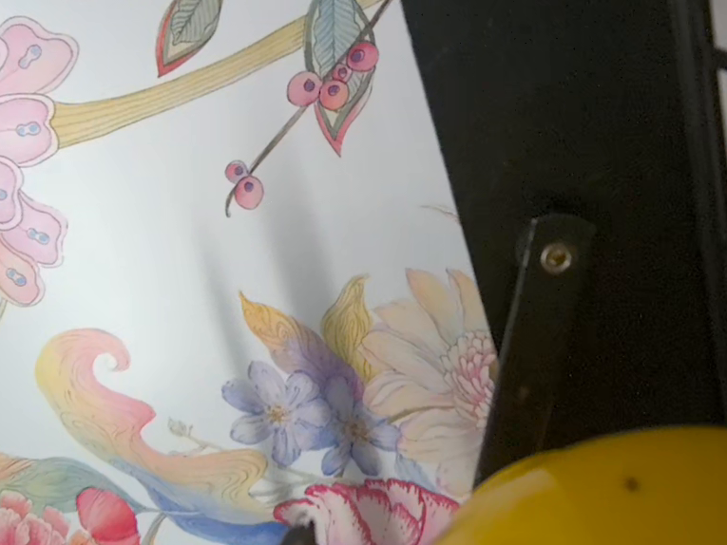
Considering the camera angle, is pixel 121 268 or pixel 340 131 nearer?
pixel 340 131

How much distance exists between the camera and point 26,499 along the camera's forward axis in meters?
0.33

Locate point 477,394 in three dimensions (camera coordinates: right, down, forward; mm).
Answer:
(51, 49, 288)

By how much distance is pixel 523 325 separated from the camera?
0.401 ft

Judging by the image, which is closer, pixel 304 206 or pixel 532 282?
pixel 532 282

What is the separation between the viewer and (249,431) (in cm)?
30.6

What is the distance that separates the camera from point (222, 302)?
284mm

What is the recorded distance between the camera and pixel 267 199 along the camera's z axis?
0.875 ft

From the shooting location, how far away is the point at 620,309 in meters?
0.12

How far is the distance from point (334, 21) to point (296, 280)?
0.336 feet

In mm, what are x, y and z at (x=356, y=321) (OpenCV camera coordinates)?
(-3, 18, 282)

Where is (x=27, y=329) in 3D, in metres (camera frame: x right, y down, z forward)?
(-0.149, 0.022, 0.295)

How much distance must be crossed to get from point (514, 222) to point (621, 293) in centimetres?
2.5

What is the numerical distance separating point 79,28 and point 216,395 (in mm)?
157

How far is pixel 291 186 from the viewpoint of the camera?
0.865 feet

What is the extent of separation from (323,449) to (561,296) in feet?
0.68

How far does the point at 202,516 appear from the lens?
0.33m

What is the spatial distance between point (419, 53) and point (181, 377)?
0.743 feet

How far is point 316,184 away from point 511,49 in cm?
16.4

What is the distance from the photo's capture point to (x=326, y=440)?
0.30 metres

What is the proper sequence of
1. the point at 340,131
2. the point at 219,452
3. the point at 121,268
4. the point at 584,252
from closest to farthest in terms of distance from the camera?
the point at 584,252
the point at 340,131
the point at 121,268
the point at 219,452

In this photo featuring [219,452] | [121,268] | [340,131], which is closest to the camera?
[340,131]

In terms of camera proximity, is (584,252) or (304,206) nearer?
(584,252)
